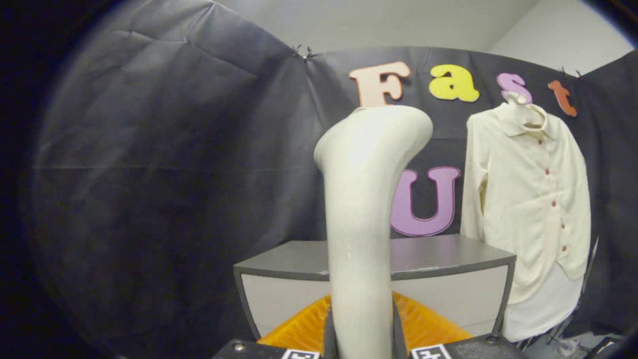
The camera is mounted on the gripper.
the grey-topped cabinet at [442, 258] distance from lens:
33 centimetres
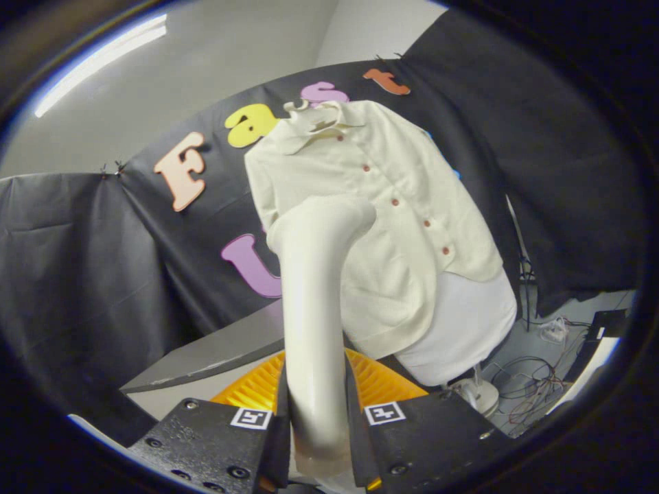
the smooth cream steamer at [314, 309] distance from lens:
12 centimetres
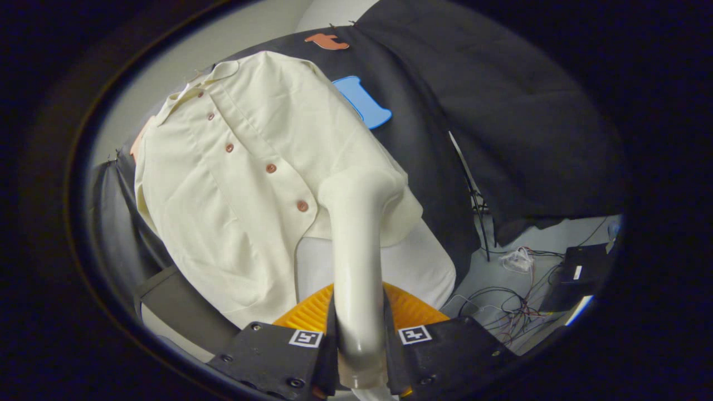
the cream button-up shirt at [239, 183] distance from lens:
20 centimetres
